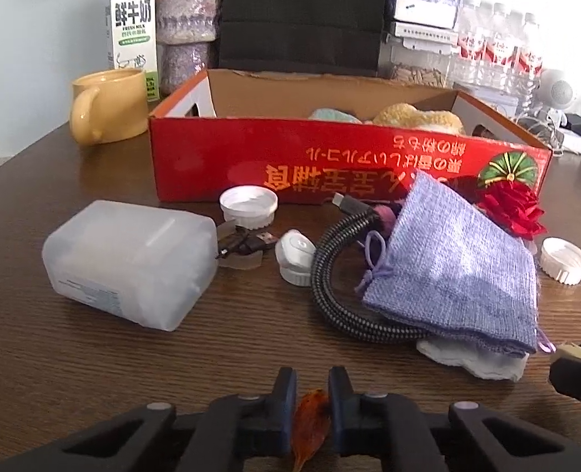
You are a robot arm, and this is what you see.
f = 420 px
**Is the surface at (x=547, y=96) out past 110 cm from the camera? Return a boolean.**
False

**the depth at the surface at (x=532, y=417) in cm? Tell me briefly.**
Estimated at 16.1 cm.

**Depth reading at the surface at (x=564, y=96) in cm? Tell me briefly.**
It's 62.9 cm away.

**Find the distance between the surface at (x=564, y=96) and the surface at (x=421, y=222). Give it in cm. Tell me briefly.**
The distance is about 65.0 cm.

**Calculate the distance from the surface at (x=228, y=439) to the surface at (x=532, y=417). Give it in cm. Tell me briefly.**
Roughly 16.2 cm in a straight line.

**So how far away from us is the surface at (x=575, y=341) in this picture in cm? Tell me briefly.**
Its depth is about 20.4 cm.

